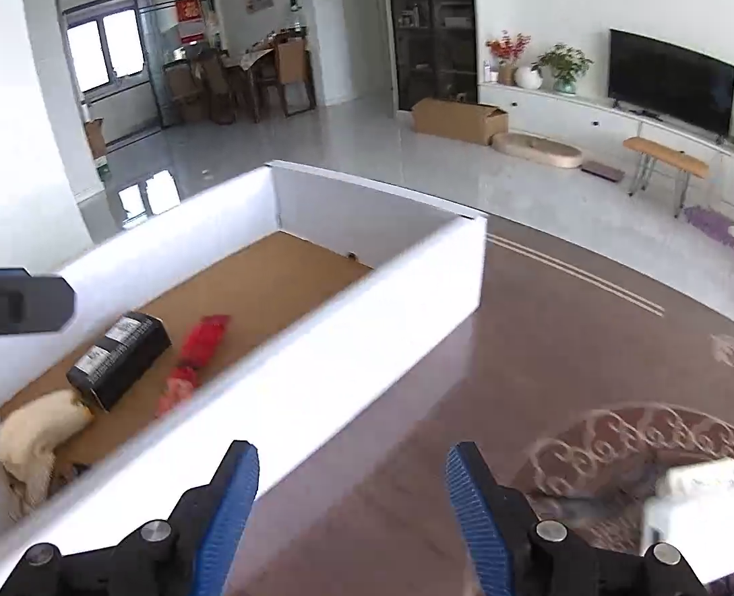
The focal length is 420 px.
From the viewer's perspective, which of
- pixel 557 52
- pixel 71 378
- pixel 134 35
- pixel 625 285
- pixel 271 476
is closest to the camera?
pixel 271 476

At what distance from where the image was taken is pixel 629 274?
1.437 ft

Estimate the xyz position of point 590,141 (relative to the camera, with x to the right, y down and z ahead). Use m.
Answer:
(1.461, -1.060, 2.308)

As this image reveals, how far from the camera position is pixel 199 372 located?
0.345 metres

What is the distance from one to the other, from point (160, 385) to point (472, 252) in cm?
29.9

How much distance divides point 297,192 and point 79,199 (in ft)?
10.615

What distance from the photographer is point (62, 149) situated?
244.6 cm

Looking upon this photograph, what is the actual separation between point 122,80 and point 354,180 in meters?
5.487

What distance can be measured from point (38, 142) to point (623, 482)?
2271mm

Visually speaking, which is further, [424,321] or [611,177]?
[611,177]

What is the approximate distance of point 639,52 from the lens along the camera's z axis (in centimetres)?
186.2

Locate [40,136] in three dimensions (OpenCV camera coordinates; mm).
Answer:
(-1517, -826, 1401)

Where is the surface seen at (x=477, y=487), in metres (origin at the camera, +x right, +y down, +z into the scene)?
(0.026, 0.042, 0.085)

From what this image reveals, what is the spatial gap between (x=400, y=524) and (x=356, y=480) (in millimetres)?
44

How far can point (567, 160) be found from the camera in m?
2.246

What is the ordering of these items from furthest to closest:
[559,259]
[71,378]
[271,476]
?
1. [559,259]
2. [71,378]
3. [271,476]

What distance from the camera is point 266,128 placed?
3.704 metres

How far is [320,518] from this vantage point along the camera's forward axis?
23.6 cm

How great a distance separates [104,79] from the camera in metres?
3.901

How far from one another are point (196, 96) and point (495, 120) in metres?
3.596

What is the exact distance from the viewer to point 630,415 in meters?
0.279

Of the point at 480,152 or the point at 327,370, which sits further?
the point at 480,152

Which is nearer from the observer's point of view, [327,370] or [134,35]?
[327,370]
